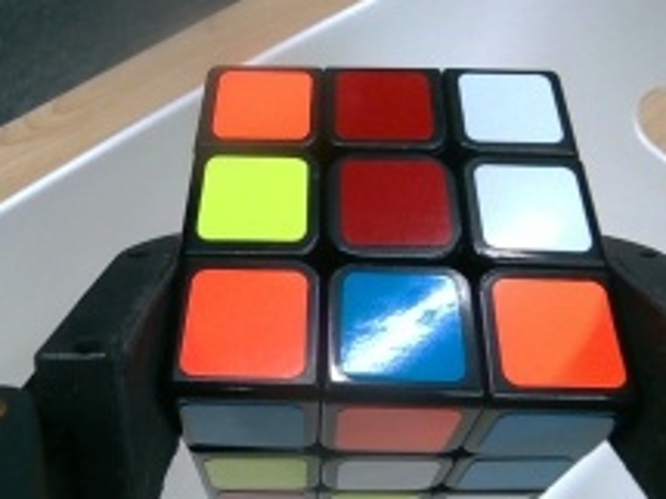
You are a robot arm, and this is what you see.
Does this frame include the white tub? Nope
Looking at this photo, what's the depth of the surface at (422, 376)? Looking through the camera, the surface at (422, 376) is about 3.2 inches away.
